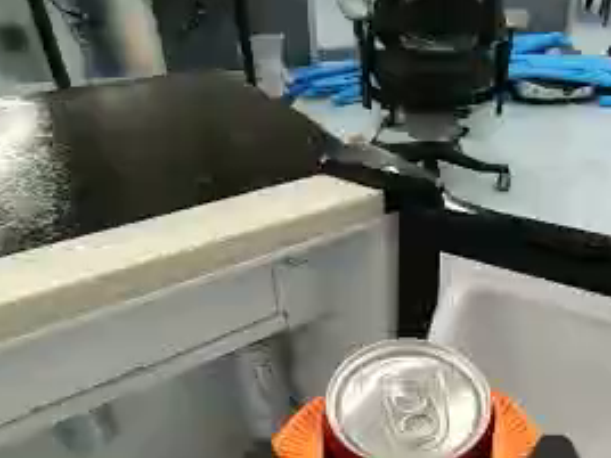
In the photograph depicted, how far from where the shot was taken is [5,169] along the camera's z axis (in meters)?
0.452

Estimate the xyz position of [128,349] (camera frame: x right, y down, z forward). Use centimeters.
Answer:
(-13.0, 9.3, 43.0)

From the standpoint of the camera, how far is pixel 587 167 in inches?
92.39

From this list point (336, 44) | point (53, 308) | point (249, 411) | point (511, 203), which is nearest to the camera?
point (53, 308)

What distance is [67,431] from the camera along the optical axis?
690 mm

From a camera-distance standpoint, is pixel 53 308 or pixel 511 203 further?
pixel 511 203

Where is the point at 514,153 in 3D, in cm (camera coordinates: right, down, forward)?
(96.7, -35.1, 249.8)

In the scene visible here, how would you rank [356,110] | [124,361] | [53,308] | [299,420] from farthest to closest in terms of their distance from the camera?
[356,110]
[124,361]
[53,308]
[299,420]

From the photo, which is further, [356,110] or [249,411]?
[356,110]

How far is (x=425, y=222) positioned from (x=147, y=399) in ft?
1.693

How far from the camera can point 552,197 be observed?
2.119m

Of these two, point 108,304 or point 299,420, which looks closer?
point 299,420

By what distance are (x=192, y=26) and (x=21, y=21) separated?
82.5cm

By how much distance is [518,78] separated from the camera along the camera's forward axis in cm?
310.9

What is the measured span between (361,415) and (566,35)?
4015mm

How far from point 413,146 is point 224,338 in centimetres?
188.5

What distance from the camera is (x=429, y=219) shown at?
1.224ft

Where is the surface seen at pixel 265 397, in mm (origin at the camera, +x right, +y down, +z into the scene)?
(-48, 205, 658)

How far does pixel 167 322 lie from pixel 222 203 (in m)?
0.115

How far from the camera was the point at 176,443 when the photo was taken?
29.69 inches

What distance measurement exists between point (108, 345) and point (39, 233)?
96 mm

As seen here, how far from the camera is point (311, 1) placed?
10.824 feet

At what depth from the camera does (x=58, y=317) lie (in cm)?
31.9
